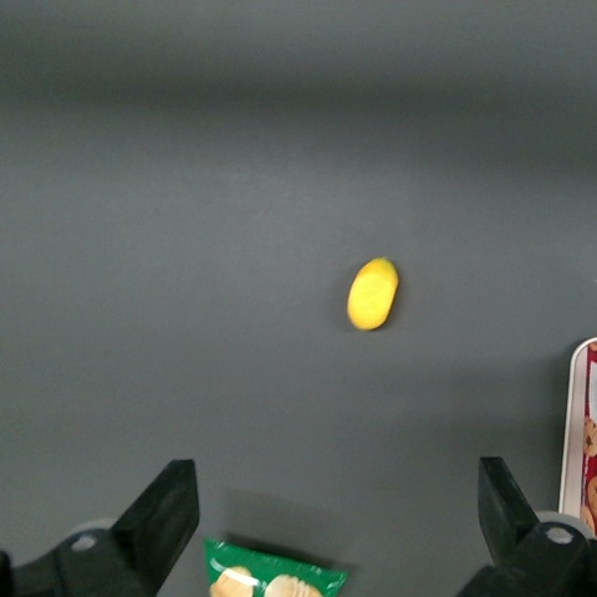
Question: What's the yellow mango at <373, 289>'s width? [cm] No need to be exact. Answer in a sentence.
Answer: It measures about 5 cm.

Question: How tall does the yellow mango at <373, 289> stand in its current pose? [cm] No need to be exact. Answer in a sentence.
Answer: Its top is 6 cm up.

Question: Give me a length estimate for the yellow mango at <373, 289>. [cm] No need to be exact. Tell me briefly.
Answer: Probably 8 cm.

